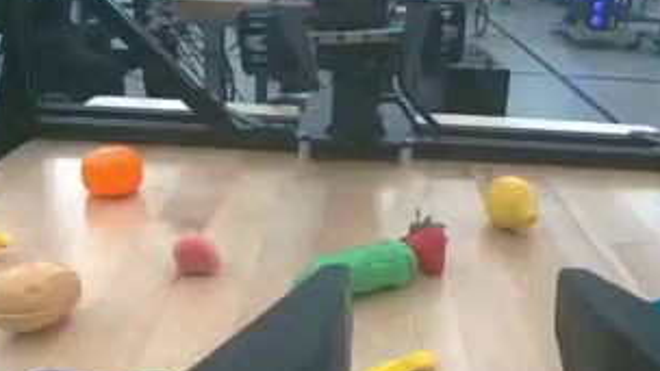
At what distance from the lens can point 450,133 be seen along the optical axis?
0.82 m

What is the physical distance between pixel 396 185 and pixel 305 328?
0.62m

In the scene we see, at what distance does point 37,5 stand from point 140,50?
5.41 inches

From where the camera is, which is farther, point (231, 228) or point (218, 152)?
point (218, 152)

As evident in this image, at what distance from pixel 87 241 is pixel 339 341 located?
502 millimetres

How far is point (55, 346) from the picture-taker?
1.408 ft

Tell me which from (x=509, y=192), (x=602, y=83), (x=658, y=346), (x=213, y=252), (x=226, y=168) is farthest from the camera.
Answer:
(x=602, y=83)

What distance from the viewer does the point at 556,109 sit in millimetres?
4129

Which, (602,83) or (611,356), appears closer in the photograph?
(611,356)

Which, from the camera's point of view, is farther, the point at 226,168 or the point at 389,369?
the point at 226,168

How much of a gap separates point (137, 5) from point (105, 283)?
182.8 cm

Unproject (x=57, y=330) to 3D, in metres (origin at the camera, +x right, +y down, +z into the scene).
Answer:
(-0.166, 0.089, 0.444)

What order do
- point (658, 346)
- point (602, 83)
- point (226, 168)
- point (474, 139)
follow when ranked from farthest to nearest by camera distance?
point (602, 83) → point (474, 139) → point (226, 168) → point (658, 346)

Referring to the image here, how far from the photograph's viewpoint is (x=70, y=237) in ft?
1.86

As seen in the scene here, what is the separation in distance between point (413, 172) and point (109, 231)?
0.31m

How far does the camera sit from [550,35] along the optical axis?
5.04m

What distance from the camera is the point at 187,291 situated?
49.4 centimetres

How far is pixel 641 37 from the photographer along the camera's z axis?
16.492 ft

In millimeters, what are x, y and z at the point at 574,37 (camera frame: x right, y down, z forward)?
(1766, -1065, 4996)

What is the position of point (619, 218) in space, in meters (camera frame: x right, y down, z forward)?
(0.270, 0.030, 0.637)

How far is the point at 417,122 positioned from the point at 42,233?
1.394 ft

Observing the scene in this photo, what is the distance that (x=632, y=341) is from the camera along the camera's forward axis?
0.253 feet

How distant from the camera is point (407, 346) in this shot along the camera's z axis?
1.428 ft
